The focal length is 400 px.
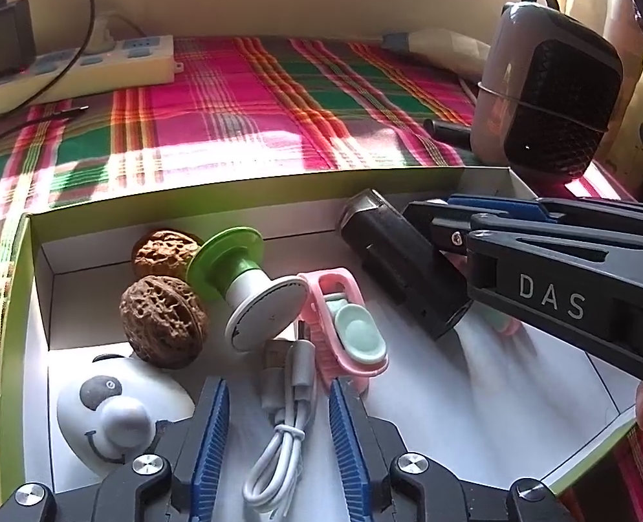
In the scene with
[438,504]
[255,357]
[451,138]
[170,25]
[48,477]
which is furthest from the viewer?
[170,25]

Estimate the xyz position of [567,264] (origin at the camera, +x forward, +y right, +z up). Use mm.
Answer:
(78, 56, 0)

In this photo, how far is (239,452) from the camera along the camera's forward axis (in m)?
0.115

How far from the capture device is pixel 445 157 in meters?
0.275

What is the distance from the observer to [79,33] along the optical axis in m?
0.325

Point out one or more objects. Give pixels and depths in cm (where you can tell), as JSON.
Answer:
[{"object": "pink clip", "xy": [345, 328], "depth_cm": 12.9}, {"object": "black block", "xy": [401, 261], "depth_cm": 15.5}, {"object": "green-and-white spool", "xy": [243, 279], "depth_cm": 13.0}, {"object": "coiled white cable", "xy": [284, 435]}]

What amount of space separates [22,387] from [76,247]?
67 mm

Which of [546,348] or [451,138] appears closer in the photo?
[546,348]

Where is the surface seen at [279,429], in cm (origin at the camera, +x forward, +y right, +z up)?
(11.7, -1.3, -5.3)

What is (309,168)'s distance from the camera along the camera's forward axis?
23.1 cm

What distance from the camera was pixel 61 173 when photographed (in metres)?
0.192

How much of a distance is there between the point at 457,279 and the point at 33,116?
315 mm

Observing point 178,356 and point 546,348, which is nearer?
point 178,356

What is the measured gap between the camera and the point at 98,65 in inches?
10.18

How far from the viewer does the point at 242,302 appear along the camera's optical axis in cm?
12.4

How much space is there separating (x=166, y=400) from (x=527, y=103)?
0.266 meters

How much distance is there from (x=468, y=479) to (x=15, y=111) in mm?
384

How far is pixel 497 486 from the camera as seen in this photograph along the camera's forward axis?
12.0cm
